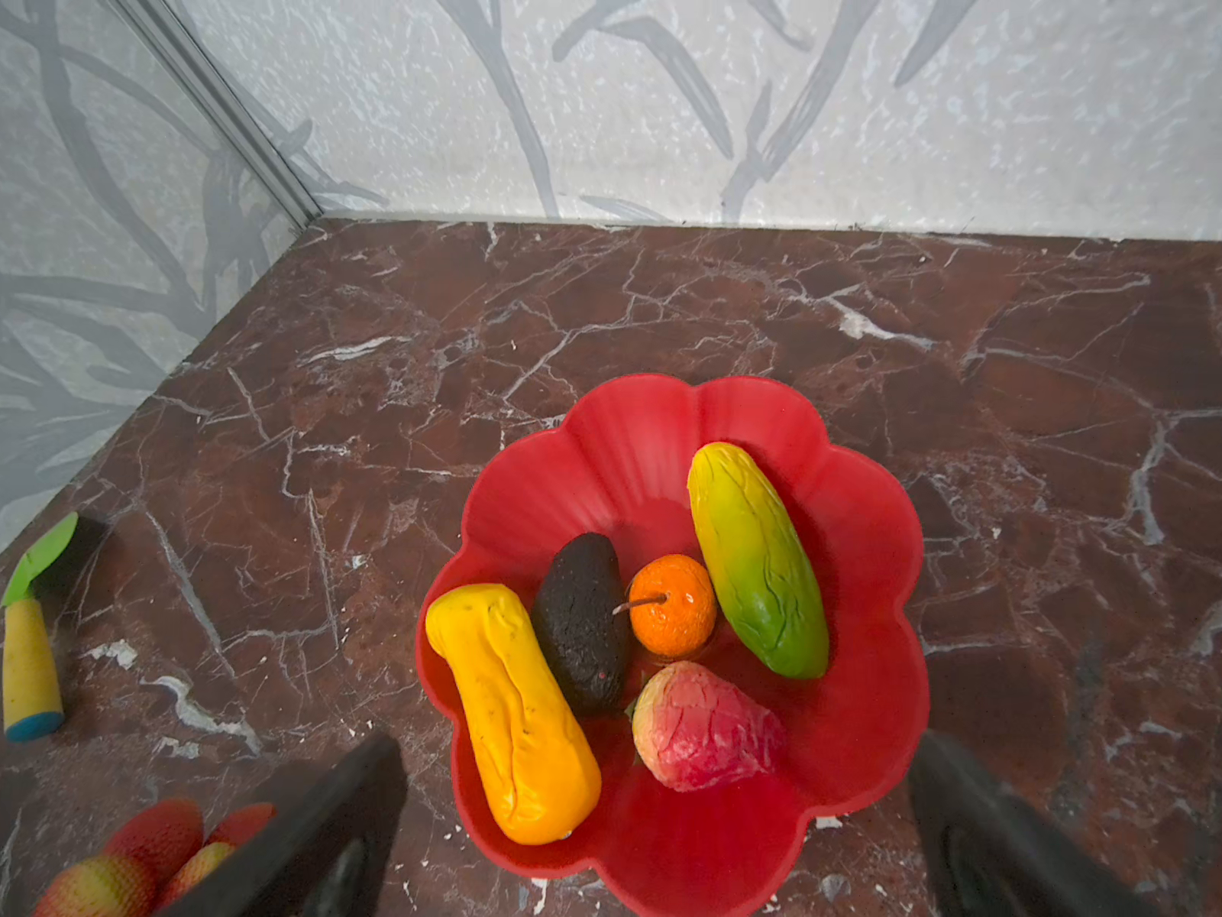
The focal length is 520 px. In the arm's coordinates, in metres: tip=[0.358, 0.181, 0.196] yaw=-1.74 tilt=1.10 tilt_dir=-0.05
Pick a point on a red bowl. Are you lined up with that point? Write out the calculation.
Red bowl: pixel (697, 854)
Going straight down, the gripper lands at: (731, 809)
Gap right in the image ≈ -0.015 m
Gap up in the image ≈ -0.015 m
Image right, in the arm's axes = (cos(yaw), sin(yaw)) = (cos(-1.74), sin(-1.74)) = (-0.168, -0.986)
Image up, in the arm's axes = (-sin(yaw), cos(yaw)) = (0.986, -0.168)
Move = gap right × image right + gap up × image up = -0.015 × (-0.168, -0.986) + (-0.015) × (0.986, -0.168) = (-0.012, 0.017) m
New position = tip + move = (0.358, 0.181) + (-0.012, 0.017) = (0.346, 0.198) m
Distance to move = √((-0.012)² + 0.017²) = 0.021 m
Lined up (within 0.02 m)? 0.021 ≥ 0.02, so no
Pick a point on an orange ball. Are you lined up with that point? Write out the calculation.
Orange ball: pixel (677, 622)
Going straight down, the gripper lands at: (731, 809)
Gap right in the image ≈ -0.020 m
Gap up in the image ≈ 0.075 m
Image right, in the arm's axes = (cos(yaw), sin(yaw)) = (cos(-1.74), sin(-1.74)) = (-0.168, -0.986)
Image up, in the arm's axes = (-sin(yaw), cos(yaw)) = (0.986, -0.168)
Move = gap right × image right + gap up × image up = -0.020 × (-0.168, -0.986) + 0.075 × (0.986, -0.168) = (0.077, 0.007) m
New position = tip + move = (0.358, 0.181) + (0.077, 0.007) = (0.435, 0.188) m
Distance to move = √(0.077² + 0.007²) = 0.077 m
Lined up (within 0.02 m)? 0.077 ≥ 0.02, so no
